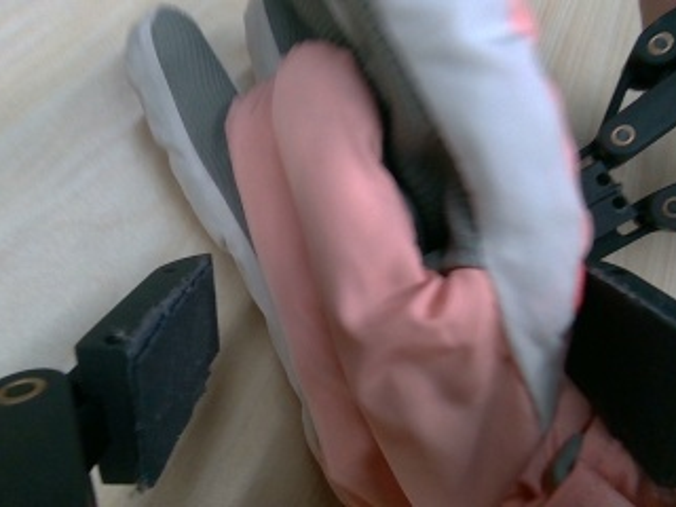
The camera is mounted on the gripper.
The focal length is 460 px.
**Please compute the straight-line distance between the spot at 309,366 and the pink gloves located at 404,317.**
About 28 millimeters.

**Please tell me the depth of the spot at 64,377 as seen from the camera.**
About 64 millimeters.

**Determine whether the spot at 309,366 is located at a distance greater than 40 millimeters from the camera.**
Yes.

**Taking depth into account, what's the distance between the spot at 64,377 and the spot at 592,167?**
About 124 millimeters.

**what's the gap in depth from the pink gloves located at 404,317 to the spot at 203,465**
About 44 millimeters.

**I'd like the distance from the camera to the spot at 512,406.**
About 74 millimeters.

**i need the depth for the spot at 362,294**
About 74 millimeters.

